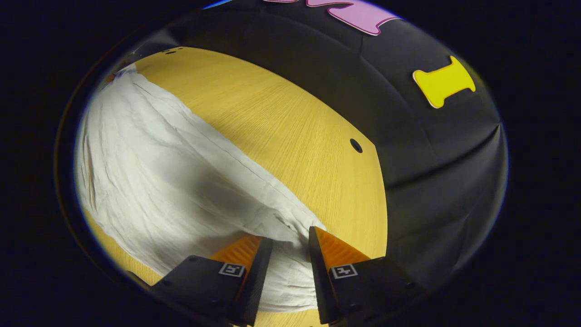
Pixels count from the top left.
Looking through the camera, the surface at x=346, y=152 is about thirteen inches away.
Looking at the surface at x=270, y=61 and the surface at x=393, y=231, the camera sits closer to the surface at x=270, y=61.
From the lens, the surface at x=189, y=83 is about eight inches away.
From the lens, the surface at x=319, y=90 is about seventeen inches away.
